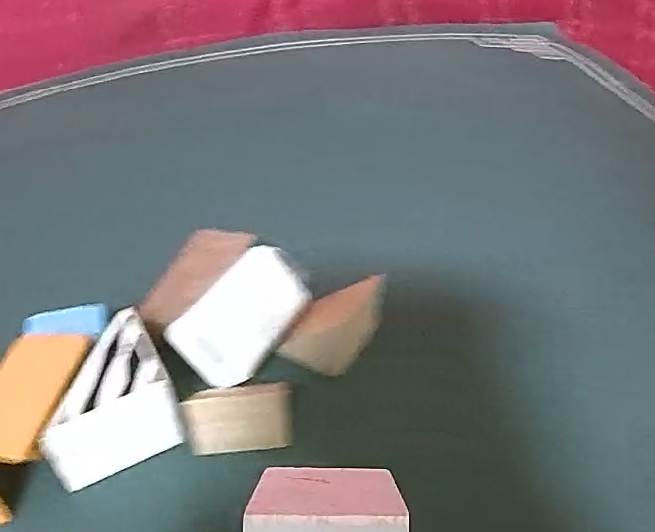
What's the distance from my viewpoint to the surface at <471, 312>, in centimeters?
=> Approximately 24.1 centimeters.
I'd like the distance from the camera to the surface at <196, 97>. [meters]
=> That's 0.419 meters.
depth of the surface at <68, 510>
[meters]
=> Looks like 0.172 meters.
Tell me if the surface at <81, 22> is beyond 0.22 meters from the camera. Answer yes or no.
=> yes
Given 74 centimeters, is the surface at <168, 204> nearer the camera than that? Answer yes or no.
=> yes
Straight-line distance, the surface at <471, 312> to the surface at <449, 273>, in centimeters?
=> ~2.5 centimeters
